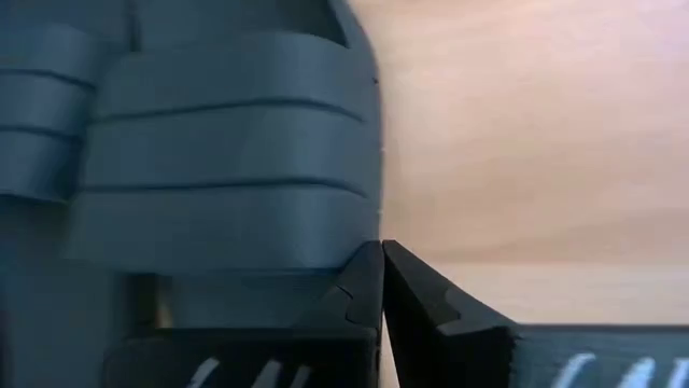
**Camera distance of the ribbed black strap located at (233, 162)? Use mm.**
approximately 100mm

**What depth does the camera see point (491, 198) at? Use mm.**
approximately 127mm

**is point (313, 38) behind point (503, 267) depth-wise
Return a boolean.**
false

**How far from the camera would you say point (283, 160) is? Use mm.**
approximately 97mm

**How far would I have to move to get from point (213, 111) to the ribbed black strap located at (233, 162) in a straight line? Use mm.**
approximately 18mm

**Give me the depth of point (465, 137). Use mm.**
approximately 128mm

